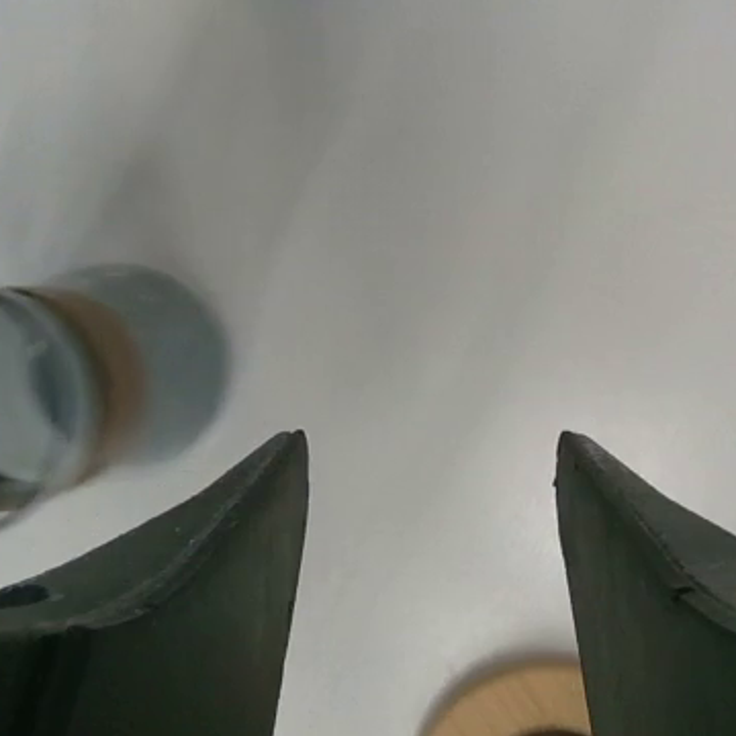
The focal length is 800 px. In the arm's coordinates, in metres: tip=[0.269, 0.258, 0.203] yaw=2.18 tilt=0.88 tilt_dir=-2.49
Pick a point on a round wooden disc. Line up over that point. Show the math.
Round wooden disc: at (530, 698)
Going straight down, the gripper lands at: (459, 396)
Gap right in the image ~ 0.029 m
Gap up in the image ~ -0.128 m
Image right, in the arm's axes = (cos(yaw), sin(yaw)) = (cos(2.18), sin(2.18)) = (-0.572, 0.820)
Image up, in the arm's axes = (-sin(yaw), cos(yaw)) = (-0.820, -0.572)
Move = gap right * image right + gap up * image up = 0.029 * (-0.572, 0.820) + (-0.128) * (-0.820, -0.572) = (0.088, 0.097) m
Goal = tip + move = (0.269, 0.258) + (0.088, 0.097) = (0.357, 0.355) m
Distance to move = sqrt(0.088**2 + 0.097**2) = 0.131 m
Lined up to begin with (within 0.02 m)? 0.131 >= 0.02, so no
